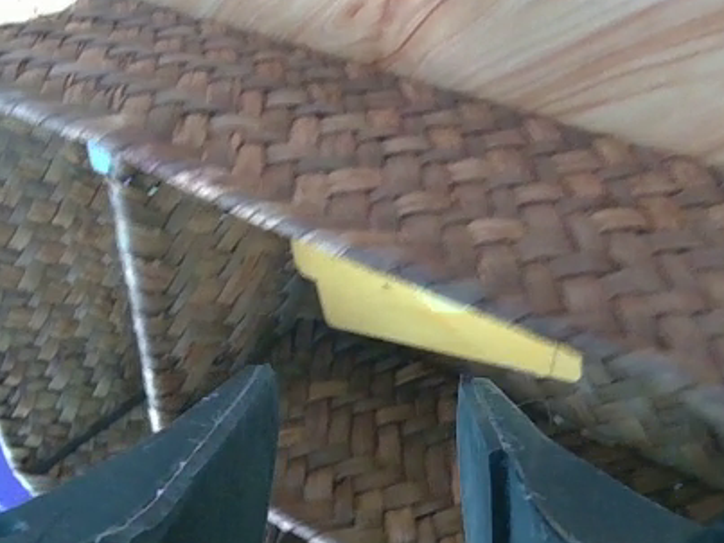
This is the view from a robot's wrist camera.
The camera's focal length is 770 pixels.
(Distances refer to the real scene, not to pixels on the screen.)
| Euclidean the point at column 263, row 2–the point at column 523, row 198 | 11.4 cm |
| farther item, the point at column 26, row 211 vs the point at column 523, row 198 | the point at column 26, row 211 |
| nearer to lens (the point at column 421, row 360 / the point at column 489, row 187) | the point at column 489, row 187 |
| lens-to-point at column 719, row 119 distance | 16.8 cm |
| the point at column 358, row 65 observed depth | 21.8 cm |
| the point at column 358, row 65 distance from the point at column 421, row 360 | 9.1 cm |
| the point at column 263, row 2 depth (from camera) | 23.1 cm |
